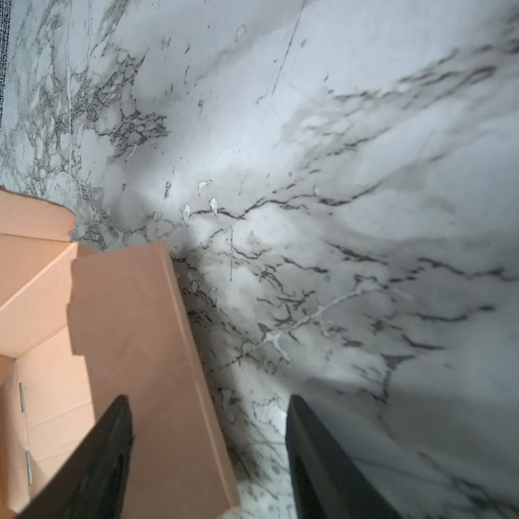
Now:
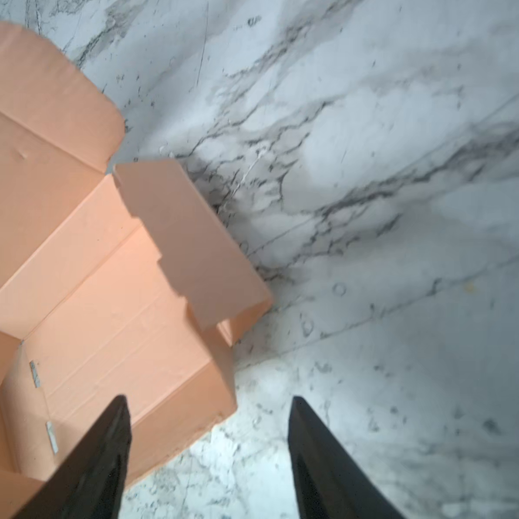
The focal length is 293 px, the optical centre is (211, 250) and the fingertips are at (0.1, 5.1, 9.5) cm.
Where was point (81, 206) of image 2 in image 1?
[49, 267]
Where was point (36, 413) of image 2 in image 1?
[20, 438]
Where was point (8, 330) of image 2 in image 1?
out of view
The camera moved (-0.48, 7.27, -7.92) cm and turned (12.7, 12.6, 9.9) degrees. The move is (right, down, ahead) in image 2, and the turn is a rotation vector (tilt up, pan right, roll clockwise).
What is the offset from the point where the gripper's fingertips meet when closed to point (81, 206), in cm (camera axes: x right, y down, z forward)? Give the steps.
Match in image 1: (49, 267)
Lens distortion: small
Corrected for the turn = (49, 267) rotated by (-12.7, -12.6, -9.9) degrees = (-48, 384)
Parallax in y = 384 - 206 = 178 px
Pixels from centre = 384 - 250 = 134 px
Depth = (focal length × move down - pixels from centre × move ahead) / parallax = (293 × 7.27 - 134 × (-7.92)) / 178 = (2130.11 - (-1061.28)) / 178 = 3191.39 / 178 = 17.9 cm
Right of the camera ≈ -7.9 cm
Down from the camera ≈ -2.5 cm
From the fingertips = (right, down, depth) - fingertips = (-7.9, -2.5, 17.9) - (0.1, 5.1, 9.5) = (-8.0, -7.6, 8.4) cm
Between the fingers? no
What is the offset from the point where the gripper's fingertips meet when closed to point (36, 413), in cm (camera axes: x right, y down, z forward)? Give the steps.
Match in image 1: (20, 438)
Lens distortion: small
Corrected for the turn = (20, 438) rotated by (-12.7, -12.6, -9.9) degrees = (-94, 663)
Parallax in y = 663 - 413 = 250 px
Pixels from centre = 663 - 250 = 413 px
Depth = (focal length × move down - pixels from centre × move ahead) / parallax = (293 × 7.27 - 413 × (-7.92)) / 250 = (2130.11 - (-3270.96)) / 250 = 5401.07 / 250 = 21.6 cm
Right of the camera ≈ -12.9 cm
Down from the camera ≈ 11.3 cm
From the fingertips = (right, down, depth) - fingertips = (-12.9, 11.3, 21.6) - (0.1, 5.1, 9.5) = (-13.0, 6.2, 12.1) cm
Between the fingers? no
